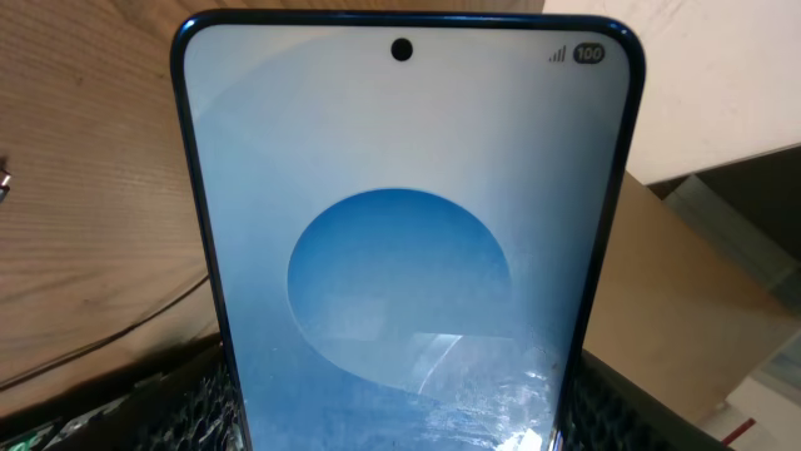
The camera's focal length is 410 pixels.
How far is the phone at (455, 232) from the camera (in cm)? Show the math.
Real size ≈ 7.5 cm
Endpoints: (201, 229), (607, 235)
Size in the image = √((607 − 201)² + (235 − 229)²) = 406 px
Distance = focal length × real size / size in the image = 410 × 7.5 / 406 = 7.6 cm
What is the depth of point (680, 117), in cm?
58.8
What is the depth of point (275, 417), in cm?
9.1
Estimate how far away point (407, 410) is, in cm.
8.9
